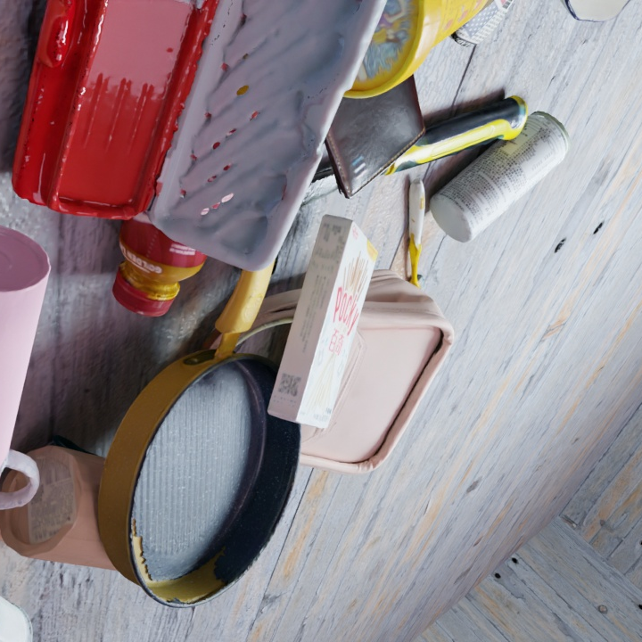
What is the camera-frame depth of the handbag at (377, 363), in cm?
74.9
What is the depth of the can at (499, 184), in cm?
80.6
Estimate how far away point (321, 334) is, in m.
0.63
